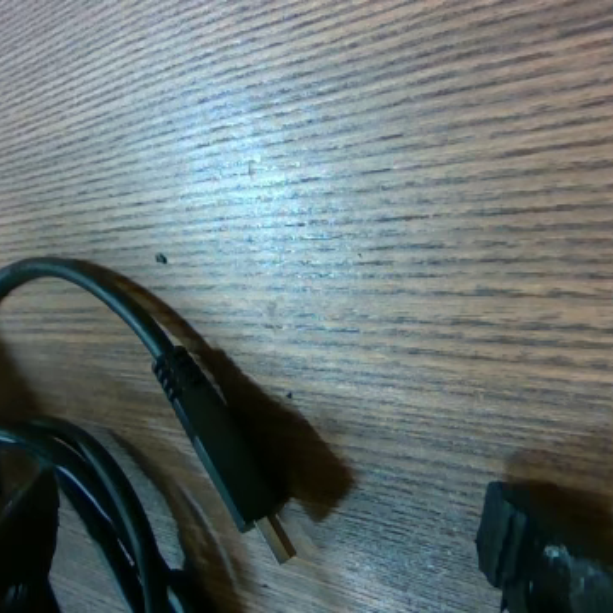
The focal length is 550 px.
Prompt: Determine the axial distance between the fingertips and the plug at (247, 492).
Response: 19 millimeters

